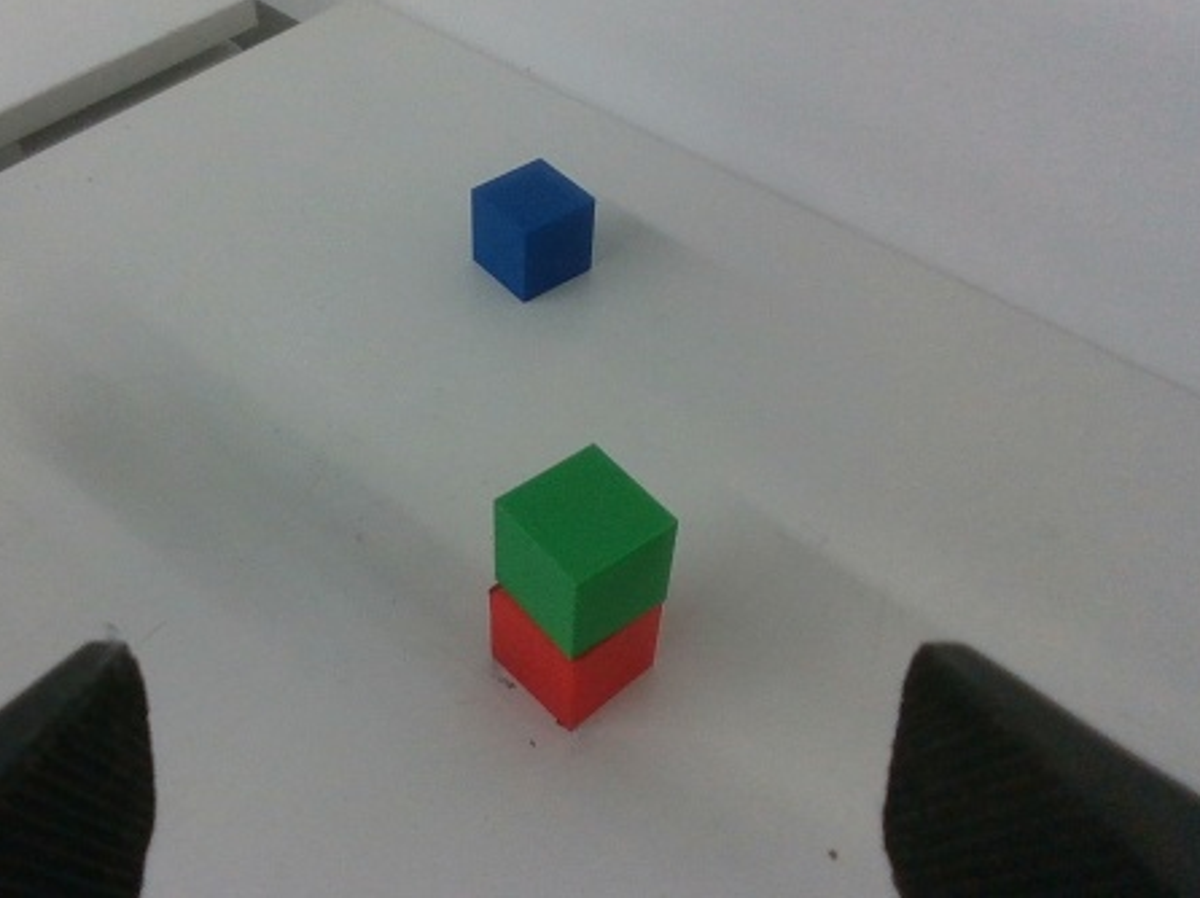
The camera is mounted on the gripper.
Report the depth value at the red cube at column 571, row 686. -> Around 47.9 centimetres.
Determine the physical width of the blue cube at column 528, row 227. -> Around 7.7 centimetres.
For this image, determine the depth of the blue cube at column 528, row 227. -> Around 65.6 centimetres.
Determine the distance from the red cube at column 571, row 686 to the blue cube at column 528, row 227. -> Around 27.4 centimetres.
